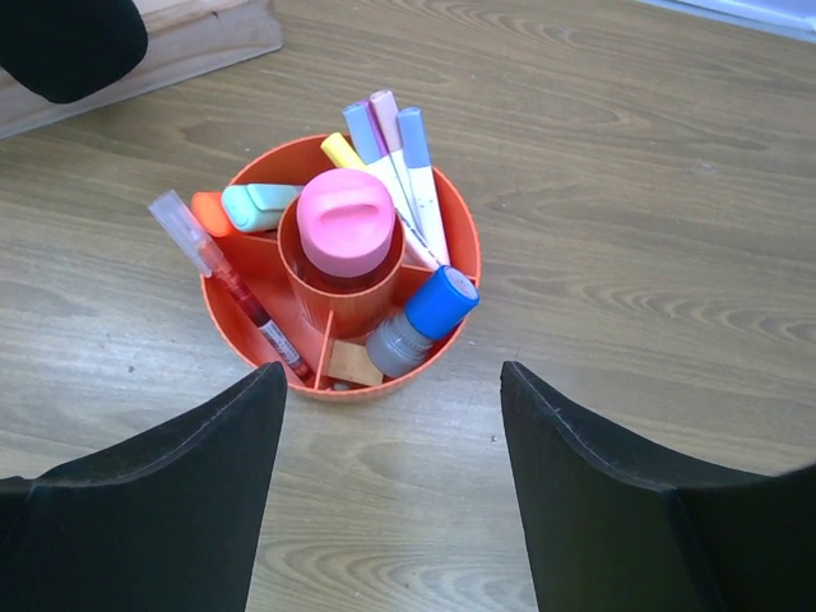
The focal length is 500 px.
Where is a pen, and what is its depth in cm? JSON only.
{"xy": [168, 209], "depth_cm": 23.4}
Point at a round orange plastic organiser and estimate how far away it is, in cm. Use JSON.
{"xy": [293, 162], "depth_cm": 28.8}
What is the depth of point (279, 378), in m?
0.14
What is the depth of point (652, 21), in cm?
45.9
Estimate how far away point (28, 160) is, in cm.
36.1
